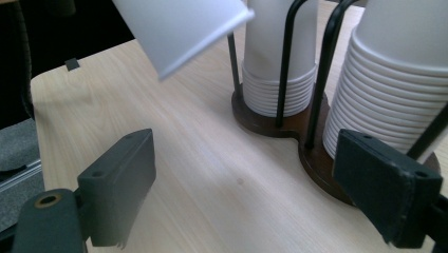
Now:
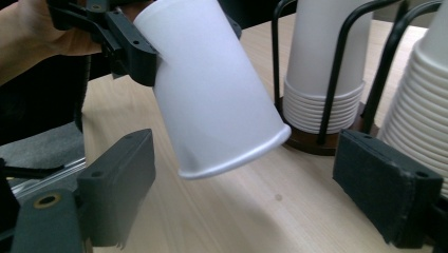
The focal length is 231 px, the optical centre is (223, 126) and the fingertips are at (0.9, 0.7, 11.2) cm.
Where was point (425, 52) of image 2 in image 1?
[360, 38]
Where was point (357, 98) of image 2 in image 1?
[310, 81]
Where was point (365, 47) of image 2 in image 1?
[314, 29]
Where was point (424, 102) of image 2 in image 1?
[361, 85]
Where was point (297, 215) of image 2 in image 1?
[257, 197]
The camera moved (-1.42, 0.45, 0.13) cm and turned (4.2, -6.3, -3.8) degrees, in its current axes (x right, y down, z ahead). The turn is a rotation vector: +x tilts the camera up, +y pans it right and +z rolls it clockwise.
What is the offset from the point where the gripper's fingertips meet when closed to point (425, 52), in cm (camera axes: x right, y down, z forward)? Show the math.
In image 1: (360, 38)
Lens distortion: small
Without the rotation = (360, 38) rotated by (-4.2, 6.3, 3.8) degrees = (398, 62)
Disparity in x = 398 - 425 = -27 px
Pixels from centre = 398 - 223 = 175 px
Depth = (focal length · move right - pixels from centre · move ahead) / disparity = (231 · (-1.42) - 175 · 0.13) / (-27) = (-328.02 - 22.75) / (-27) = -350.77 / (-27) = 13.0 cm
Right of the camera = (x - centre x) · depth / focal length = (425 - 223) · 13.0 / 231 = 11.4 cm
Down from the camera = (y - centre y) · depth / focal length = (52 - 126) · 13.0 / 231 = -4.2 cm
Offset = (right, down, depth) - fingertips = (11.4, -4.2, 13.0) - (0.9, 0.7, 11.2) = (10.5, -4.9, 1.8) cm
Between the fingers? no
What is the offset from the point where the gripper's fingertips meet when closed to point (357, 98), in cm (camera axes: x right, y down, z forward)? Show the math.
In image 1: (310, 81)
Lens distortion: small, but there's too little parallax to triangulate reliably
Depth ≈ 21.1 cm
Right of the camera ≈ 12.4 cm
Down from the camera ≈ -2.6 cm
Offset = (right, down, depth) - fingertips = (12.4, -2.6, 21.1) - (0.9, 0.7, 11.2) = (11.5, -3.3, 9.9) cm
Between the fingers? no
